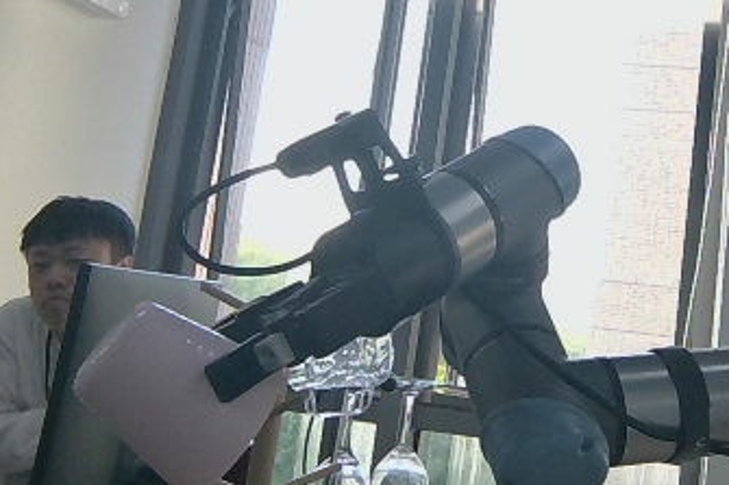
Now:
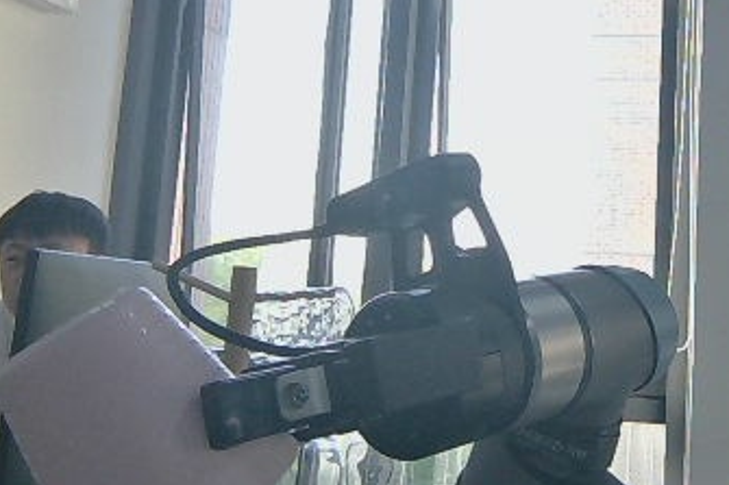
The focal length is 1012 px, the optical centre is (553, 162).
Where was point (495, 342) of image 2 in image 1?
moved
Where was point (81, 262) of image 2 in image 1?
[129, 277]
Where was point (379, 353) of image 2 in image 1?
moved
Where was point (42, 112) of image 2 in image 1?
[85, 113]
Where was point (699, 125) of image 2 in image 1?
out of view
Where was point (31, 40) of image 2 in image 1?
[79, 42]
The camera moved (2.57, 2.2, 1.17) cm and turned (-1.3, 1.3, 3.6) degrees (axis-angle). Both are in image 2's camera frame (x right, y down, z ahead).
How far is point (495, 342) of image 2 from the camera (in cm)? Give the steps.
Match in image 1: it moved, so can't triangulate
Depth ~ 46.8 cm
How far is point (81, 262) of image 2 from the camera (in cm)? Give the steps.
Match in image 1: (129, 277)
Lens distortion: small
With the camera's turn undone = (129, 277) rotated by (1.3, -1.3, -3.6) degrees = (110, 282)
Shift in x = 110 - 81 = 29 px
Pixels from centre = 110 - 553 = -443 px
Depth = (focal length * move right - pixels from centre * move ahead) / shift = (1012 * 2.57 - (-443) * 1.17) / 29 = (2600.84 - (-518.31)) / 29 = 3119.15 / 29 = 107.6 cm
